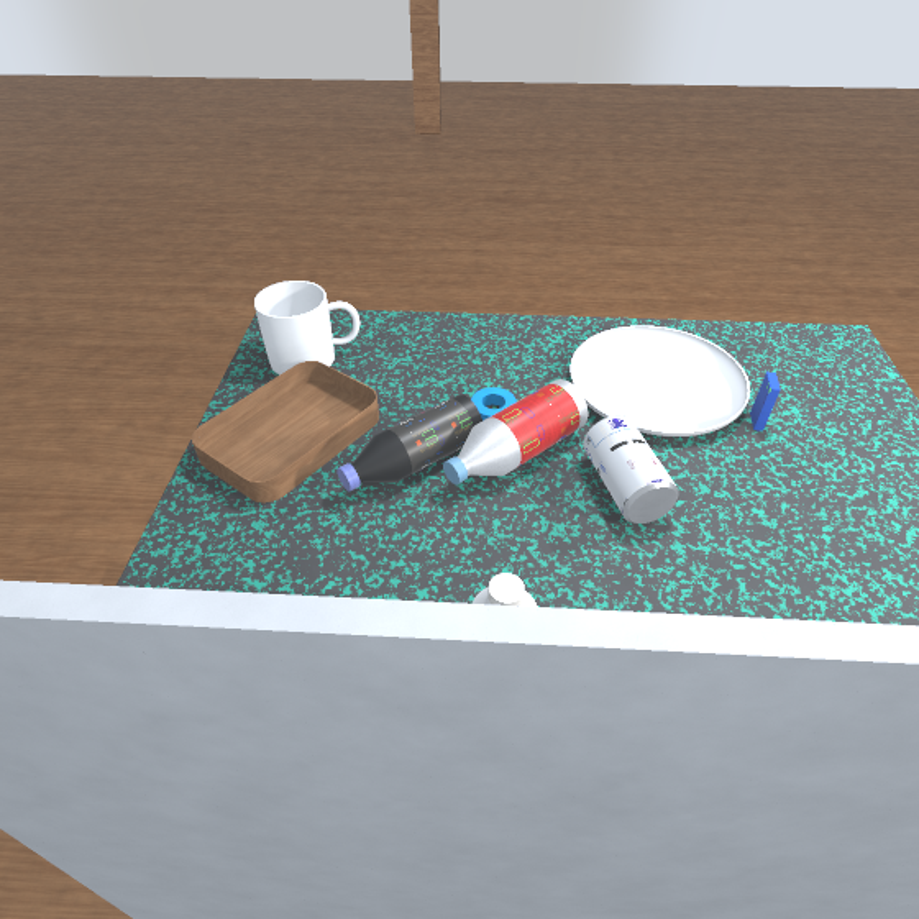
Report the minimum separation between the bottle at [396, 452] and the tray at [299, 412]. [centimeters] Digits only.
5
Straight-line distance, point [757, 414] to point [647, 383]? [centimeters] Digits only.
15
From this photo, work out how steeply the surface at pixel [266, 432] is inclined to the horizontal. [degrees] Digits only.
0
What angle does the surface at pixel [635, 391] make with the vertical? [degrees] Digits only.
90
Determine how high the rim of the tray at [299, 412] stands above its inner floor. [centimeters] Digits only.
3
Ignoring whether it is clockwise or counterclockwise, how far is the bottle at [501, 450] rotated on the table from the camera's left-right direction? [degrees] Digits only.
40
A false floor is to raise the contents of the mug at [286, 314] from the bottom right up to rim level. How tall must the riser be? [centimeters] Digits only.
10
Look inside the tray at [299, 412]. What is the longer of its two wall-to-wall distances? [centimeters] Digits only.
21
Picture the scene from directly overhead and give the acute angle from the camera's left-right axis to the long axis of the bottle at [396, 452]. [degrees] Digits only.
37
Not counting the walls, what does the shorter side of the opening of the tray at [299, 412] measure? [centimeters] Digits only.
14
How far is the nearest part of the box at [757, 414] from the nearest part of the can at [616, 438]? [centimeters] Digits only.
17
